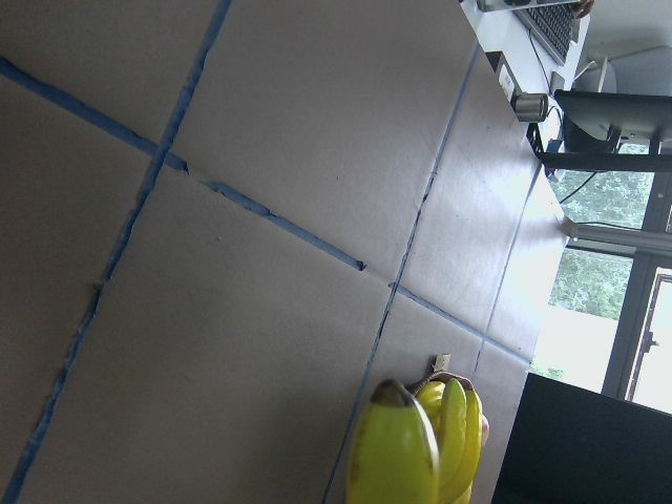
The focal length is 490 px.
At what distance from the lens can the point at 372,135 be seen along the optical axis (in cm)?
57.2

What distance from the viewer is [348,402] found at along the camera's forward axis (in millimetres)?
632

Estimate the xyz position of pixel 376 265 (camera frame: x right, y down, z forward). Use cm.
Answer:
(5.1, 1.3, 62.8)

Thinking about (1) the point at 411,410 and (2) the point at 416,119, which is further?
(2) the point at 416,119

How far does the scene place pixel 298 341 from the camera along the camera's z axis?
20.97 inches

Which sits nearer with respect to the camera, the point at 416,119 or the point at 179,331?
the point at 179,331

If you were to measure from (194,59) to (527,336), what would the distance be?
43.13 inches

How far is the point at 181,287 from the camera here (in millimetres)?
403

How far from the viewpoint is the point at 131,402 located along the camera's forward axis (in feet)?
1.264

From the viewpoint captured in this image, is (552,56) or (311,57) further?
(552,56)

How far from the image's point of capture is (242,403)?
18.96 inches

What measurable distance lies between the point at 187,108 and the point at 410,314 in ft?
1.491

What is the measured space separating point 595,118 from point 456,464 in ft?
2.597

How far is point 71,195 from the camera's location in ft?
1.063

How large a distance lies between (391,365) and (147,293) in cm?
41.6

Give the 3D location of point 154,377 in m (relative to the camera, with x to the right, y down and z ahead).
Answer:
(-0.148, 0.100, 0.399)

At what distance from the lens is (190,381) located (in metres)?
0.427

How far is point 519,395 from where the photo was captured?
126.4cm

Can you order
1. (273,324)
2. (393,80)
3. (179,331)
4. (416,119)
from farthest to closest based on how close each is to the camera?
(416,119), (393,80), (273,324), (179,331)

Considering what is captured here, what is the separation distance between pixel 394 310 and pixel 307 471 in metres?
0.237

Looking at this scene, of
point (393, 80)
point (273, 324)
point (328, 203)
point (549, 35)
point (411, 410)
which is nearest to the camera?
point (411, 410)

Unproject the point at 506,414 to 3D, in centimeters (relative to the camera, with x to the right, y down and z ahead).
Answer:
(42.1, 39.5, 120.9)

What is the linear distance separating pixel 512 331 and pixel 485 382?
6.23 inches
